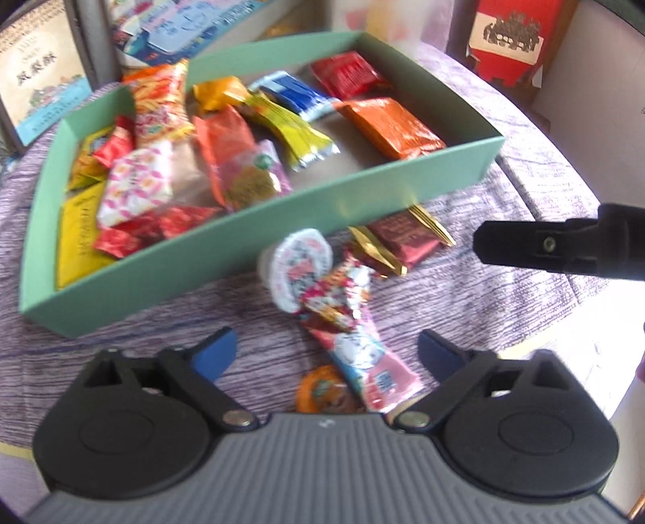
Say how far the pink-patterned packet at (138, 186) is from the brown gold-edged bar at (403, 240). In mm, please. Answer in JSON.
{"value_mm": 196}
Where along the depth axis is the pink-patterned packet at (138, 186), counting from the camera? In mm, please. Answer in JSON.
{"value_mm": 184}
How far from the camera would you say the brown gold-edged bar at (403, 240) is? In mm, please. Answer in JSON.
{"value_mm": 201}
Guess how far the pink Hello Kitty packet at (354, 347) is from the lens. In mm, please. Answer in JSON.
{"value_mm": 160}
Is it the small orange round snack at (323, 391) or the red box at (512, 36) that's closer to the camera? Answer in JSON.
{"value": "small orange round snack"}
